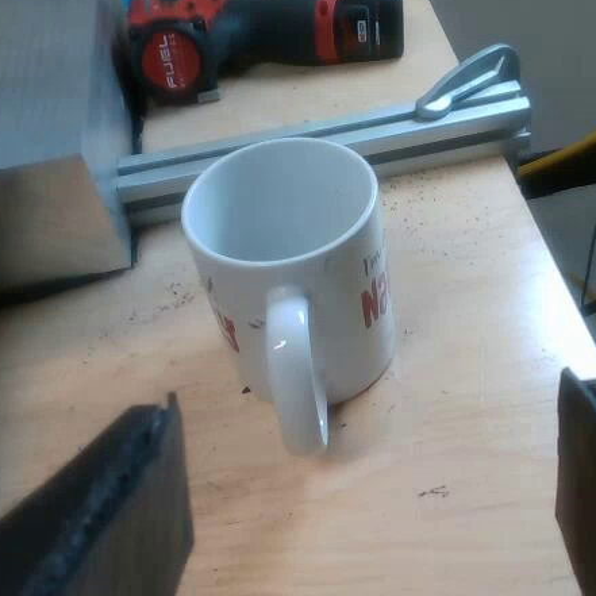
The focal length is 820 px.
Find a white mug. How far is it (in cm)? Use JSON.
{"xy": [293, 272], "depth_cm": 31.1}
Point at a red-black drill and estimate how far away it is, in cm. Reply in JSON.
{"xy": [253, 29], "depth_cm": 56.5}
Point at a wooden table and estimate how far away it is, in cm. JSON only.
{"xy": [483, 393], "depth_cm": 37.2}
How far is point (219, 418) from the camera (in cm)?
38.0
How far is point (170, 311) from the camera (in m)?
0.43
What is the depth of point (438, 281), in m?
0.42
